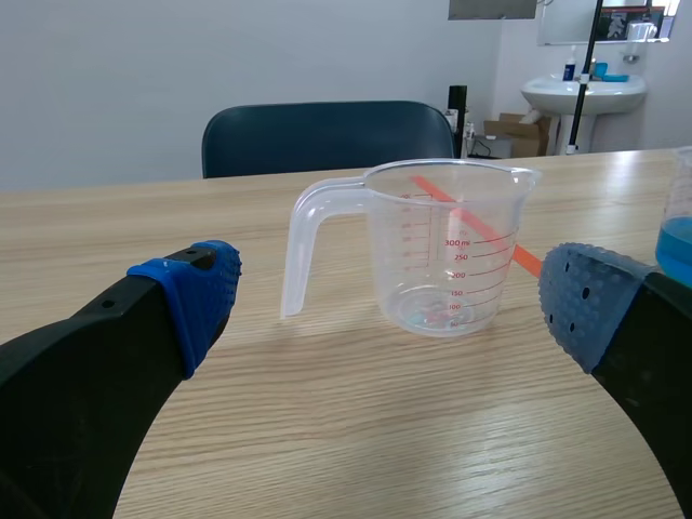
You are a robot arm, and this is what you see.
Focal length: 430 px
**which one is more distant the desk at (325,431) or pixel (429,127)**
pixel (429,127)

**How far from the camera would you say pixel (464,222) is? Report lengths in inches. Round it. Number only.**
8

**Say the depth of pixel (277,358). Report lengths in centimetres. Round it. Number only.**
23

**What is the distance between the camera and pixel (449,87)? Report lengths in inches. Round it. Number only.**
68

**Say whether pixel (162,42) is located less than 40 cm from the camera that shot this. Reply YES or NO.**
NO

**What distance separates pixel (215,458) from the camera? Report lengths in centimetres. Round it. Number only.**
17

